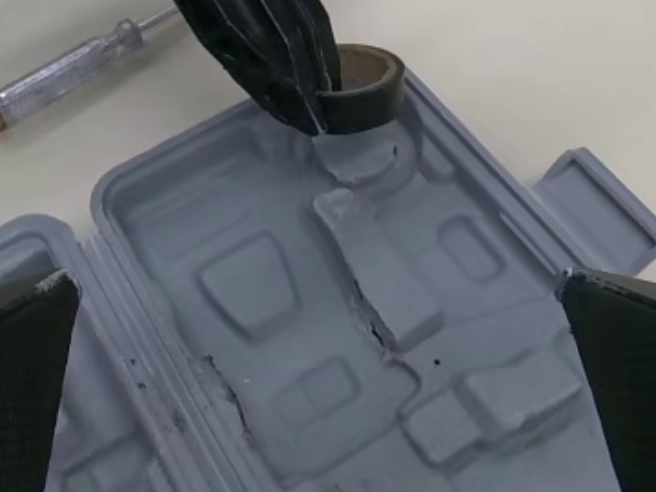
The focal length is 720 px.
Compare the depth of the spot at (476, 451) and the spot at (31, 297); which is closer to the camera?
The spot at (31, 297)
Check which of the spot at (24, 296) and the spot at (476, 168) is farther from the camera.
The spot at (476, 168)
Quick sanity check: the spot at (297, 290) more than 22 inches out from the camera? (yes/no)
No
How distant is the spot at (90, 325) from the spot at (24, 296)? No need to be exact.
Approx. 6 inches
distance camera the spot at (434, 430)
No need to be exact.
Approx. 8 inches
What is the depth value of the spot at (90, 325)? No need to be exact.
Approx. 9 inches
